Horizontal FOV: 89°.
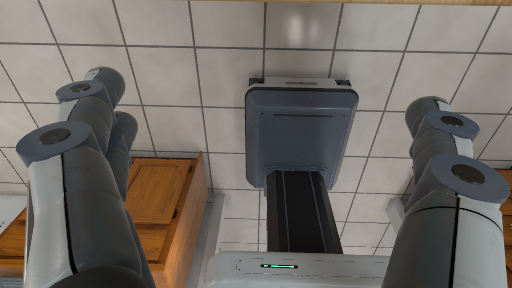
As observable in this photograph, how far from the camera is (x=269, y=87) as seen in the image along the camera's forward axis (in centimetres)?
109.3

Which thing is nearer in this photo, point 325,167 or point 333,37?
point 333,37

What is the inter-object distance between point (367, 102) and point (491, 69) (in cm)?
54.9

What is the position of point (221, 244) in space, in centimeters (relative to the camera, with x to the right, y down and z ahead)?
(-27.7, 80.8, 209.8)

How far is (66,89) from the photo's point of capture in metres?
0.10

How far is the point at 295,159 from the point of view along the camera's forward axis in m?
1.21

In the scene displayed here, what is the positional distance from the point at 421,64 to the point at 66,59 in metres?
1.65

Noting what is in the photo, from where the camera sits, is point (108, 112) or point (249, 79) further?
point (249, 79)

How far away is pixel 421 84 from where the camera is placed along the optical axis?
125.2 cm

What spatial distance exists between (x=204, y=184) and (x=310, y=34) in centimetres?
103.4

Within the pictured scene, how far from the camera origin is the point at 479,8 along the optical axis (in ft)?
3.46

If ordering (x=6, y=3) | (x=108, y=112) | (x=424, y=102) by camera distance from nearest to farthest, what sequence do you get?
(x=108, y=112), (x=424, y=102), (x=6, y=3)

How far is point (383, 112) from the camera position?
4.424 ft

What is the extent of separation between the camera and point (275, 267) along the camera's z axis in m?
0.61

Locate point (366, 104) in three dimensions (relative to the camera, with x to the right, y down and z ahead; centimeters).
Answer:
(56.0, -20.0, 132.3)

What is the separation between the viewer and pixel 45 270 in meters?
0.04

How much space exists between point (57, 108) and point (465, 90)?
2.08 metres

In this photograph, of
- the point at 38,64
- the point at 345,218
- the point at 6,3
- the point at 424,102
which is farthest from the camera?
the point at 345,218

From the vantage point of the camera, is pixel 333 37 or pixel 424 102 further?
pixel 333 37

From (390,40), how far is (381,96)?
269 mm

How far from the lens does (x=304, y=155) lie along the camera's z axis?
119.8 cm

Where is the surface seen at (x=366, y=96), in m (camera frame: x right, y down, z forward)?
(0.549, -0.236, 1.297)

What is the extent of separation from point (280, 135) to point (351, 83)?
45.3cm
